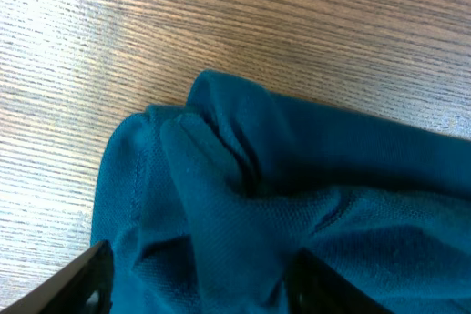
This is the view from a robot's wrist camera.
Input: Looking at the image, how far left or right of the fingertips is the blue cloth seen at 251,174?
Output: Right 2 cm.
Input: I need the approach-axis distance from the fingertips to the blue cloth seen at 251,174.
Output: About 4 cm.
